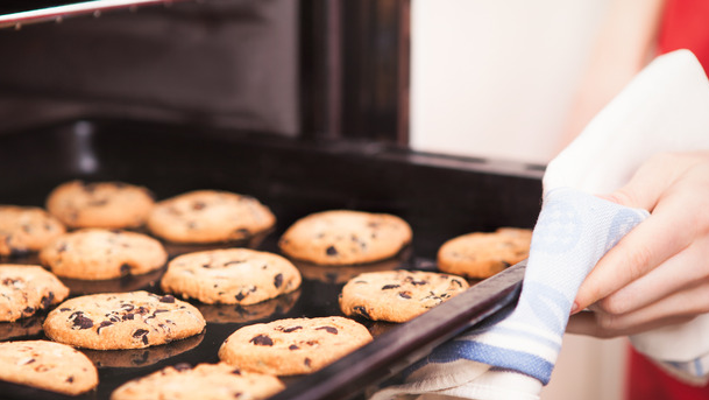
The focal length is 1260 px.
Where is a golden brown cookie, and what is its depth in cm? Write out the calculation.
Pixel: (197, 390)
Endpoints: (112, 395), (283, 385)
Size in the image = √((283 − 112)² + (395 − 385)²) = 171 px
Physical size ≈ 8.0 cm
Distance = focal length × physical size ÷ size in the image = 1260 × 8.0 ÷ 171 = 58.9 cm
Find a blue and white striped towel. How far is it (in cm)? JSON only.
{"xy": [520, 330], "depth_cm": 61.9}
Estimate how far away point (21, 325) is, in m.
0.736
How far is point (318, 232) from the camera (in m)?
0.832
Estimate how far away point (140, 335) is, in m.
0.698
